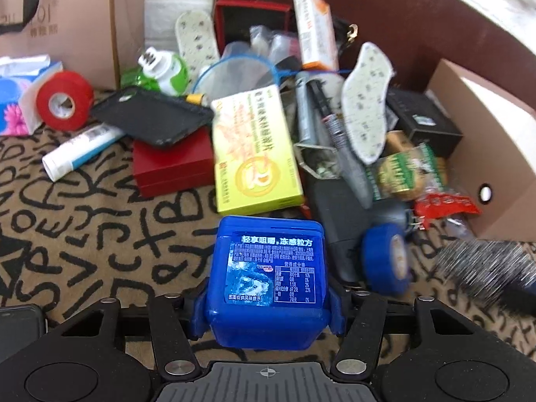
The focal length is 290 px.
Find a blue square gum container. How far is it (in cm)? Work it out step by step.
Location: (268, 280)
Opposite edges: (209, 279), (328, 289)
Apparent size = sqrt((328 - 209)^2 + (289 - 279)^2) = 119 px
Actual size ≈ 5.1 cm
Depth = focal length * actual size / apparent size = 290 * 5.1 / 119 = 12.4 cm
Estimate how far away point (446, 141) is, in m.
0.322
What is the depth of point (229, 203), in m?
0.229
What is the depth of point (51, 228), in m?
0.201
